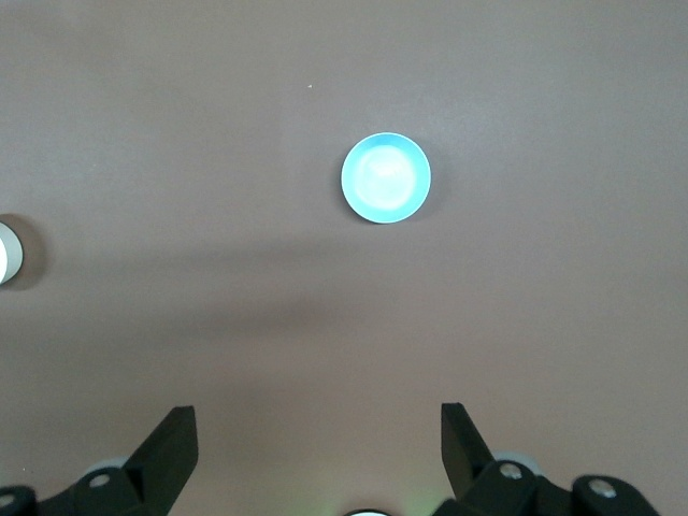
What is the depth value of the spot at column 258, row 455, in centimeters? 68.8 cm
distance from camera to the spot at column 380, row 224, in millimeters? 610 mm
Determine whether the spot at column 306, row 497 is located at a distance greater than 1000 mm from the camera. no
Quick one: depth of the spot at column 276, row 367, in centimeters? 65.7 cm
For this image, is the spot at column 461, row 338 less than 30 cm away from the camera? no
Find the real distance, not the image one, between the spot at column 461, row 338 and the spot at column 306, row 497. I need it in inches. 14.9 in
